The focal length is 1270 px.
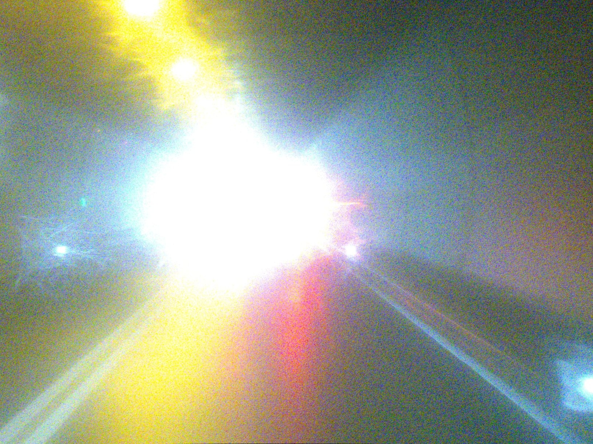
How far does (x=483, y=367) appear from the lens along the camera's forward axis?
11.2 metres

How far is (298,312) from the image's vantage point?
1048 inches

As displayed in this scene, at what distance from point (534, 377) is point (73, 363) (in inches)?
150

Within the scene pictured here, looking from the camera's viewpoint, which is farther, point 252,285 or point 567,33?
point 252,285

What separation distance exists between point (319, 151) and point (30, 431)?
19.2 metres

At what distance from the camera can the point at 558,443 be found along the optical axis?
784 centimetres

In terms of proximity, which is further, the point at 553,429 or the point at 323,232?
the point at 323,232

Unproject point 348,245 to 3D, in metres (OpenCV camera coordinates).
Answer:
(1.09, 0.50, 26.74)

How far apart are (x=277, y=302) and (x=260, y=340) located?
2.80 feet

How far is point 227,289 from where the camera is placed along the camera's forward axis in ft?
87.7

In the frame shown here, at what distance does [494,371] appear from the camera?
11.0 metres

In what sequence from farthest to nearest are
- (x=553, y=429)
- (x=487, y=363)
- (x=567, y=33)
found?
(x=567, y=33)
(x=487, y=363)
(x=553, y=429)

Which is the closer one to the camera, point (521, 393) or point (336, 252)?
point (521, 393)

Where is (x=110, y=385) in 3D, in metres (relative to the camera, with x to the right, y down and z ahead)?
(-1.54, 1.34, 10.46)

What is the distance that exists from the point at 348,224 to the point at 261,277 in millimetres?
2145

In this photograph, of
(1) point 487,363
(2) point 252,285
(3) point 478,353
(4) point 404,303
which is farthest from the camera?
(2) point 252,285

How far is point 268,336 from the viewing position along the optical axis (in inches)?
1053

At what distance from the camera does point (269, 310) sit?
26.7 metres

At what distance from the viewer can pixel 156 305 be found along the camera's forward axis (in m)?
17.5

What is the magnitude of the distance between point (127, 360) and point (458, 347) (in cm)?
335

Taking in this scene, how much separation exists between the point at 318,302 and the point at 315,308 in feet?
0.69

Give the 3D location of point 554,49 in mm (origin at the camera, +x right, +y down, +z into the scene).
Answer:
(3222, -2145, 15901)

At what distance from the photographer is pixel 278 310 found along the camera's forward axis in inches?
1054
